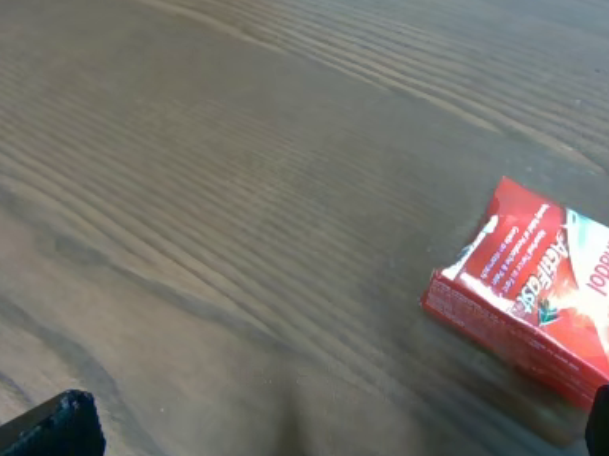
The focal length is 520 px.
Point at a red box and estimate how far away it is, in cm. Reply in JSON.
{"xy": [555, 287], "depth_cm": 20.3}
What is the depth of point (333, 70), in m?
0.346
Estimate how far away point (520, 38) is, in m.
0.371
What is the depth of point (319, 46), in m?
0.363
